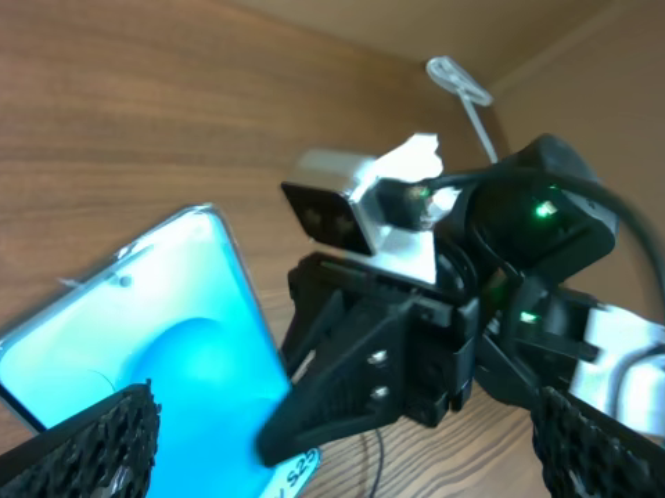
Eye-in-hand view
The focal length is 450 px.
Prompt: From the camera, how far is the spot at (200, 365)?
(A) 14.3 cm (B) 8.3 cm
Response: A

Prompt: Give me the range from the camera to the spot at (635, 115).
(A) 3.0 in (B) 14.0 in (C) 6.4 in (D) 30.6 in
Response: D

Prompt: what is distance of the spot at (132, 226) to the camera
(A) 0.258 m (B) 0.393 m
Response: B

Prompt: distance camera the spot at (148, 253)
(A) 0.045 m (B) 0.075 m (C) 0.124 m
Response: C

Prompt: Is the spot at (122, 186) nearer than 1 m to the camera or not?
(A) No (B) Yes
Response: B

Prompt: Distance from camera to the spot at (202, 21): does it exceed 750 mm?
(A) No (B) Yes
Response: A

